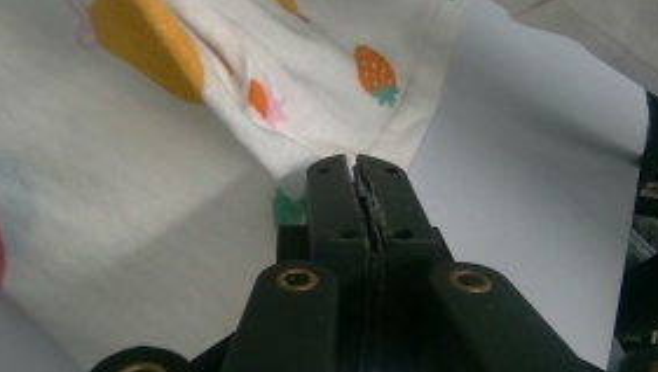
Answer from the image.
Of the spot at pixel (310, 1) and the spot at pixel (52, 235), the lower depth value goes to the spot at pixel (52, 235).
Comparing how far the spot at pixel (120, 153) and the spot at pixel (469, 148) are from the camera, the nearer is the spot at pixel (120, 153).
The camera's distance to the spot at pixel (490, 69) is greater than its distance to the spot at pixel (371, 356) by 0.18 m.
Looking through the camera, the spot at pixel (621, 242) is about 0.26 m away.
Between the spot at pixel (120, 153) and the spot at pixel (310, 1), the distance is 0.12 m.
